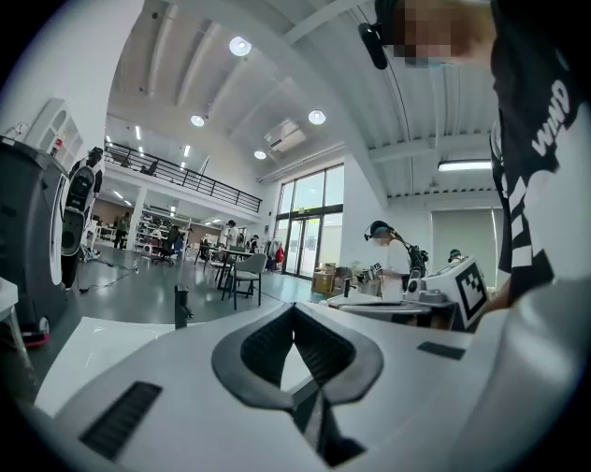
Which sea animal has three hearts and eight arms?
An octopus has three hearts and eight arms.
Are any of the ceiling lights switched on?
Yes, several of the ceiling lights are on.
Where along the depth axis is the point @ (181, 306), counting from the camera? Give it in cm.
~33 centimetres
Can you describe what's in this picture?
A wide-angle view past a dark gripper shows a large, bright workshop with a high white ceiling, an upper balcony, tables and chairs, and several people, some wearing headgear.
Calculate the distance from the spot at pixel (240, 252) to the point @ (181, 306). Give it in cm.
~182 centimetres
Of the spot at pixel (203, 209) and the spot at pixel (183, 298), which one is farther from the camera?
The spot at pixel (203, 209)
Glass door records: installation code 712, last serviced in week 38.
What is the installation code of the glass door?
The glass door's installation code is 712.
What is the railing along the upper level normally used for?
It keeps people from falling off the raised floor.
